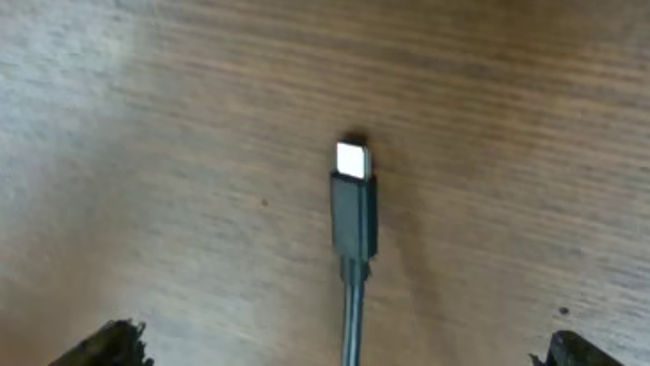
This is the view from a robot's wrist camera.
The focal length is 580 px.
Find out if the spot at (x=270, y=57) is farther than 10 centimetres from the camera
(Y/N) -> Y
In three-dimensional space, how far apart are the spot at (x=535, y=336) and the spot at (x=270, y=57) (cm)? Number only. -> 8.8
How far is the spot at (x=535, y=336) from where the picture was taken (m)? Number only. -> 0.136
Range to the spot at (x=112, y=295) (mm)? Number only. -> 196
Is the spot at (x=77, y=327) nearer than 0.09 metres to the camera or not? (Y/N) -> N
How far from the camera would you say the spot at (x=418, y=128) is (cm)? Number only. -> 11.5
